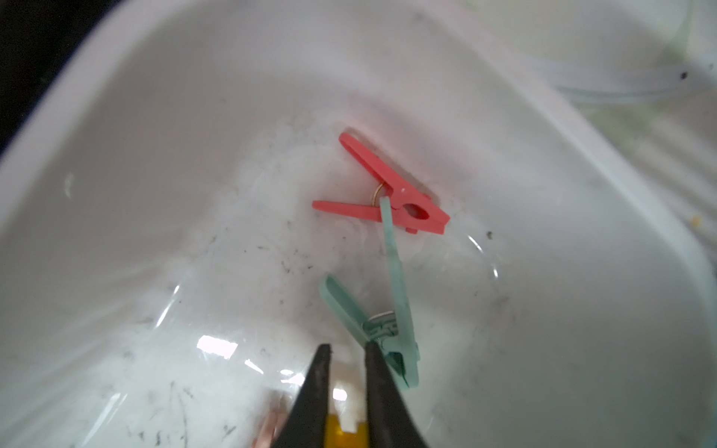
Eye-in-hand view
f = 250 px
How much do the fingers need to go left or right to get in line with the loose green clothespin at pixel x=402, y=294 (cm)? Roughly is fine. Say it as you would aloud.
Two centimetres right.
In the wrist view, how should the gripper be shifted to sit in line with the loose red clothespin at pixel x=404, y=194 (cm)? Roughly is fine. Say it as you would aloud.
Two centimetres right, five centimetres up.
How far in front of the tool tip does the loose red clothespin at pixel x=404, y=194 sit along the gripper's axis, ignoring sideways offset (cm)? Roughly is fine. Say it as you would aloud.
Three centimetres.
